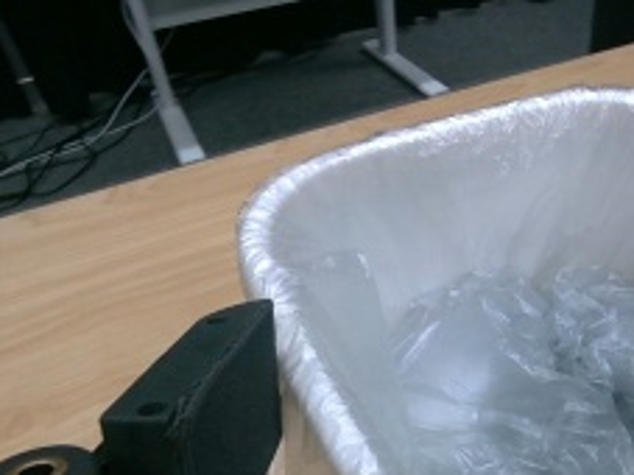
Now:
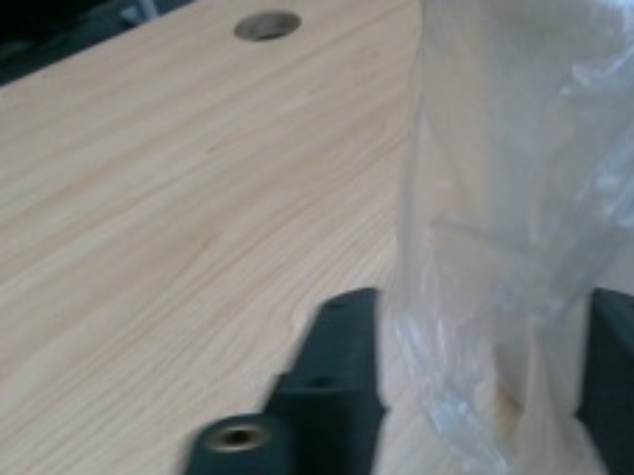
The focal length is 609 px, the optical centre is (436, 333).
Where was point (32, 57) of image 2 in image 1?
[282, 66]
